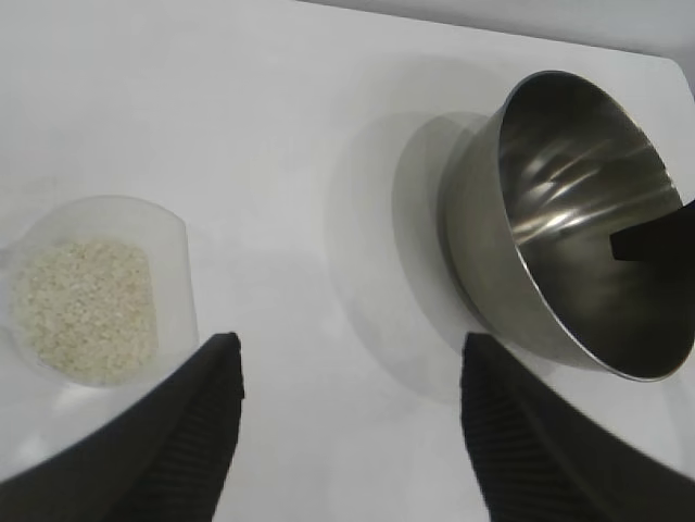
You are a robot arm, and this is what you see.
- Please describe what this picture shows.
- Two dark gripper fingers extend over a white surface, with a translucent cup of pale grains on the left and a tilted grey metal pot on the right.
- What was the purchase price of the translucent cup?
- The price of the cup cannot be determined from the photo.
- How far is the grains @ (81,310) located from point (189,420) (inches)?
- 6.1 in
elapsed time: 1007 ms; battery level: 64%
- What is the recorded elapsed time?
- 1007 ms
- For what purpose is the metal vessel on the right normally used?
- Cooking food
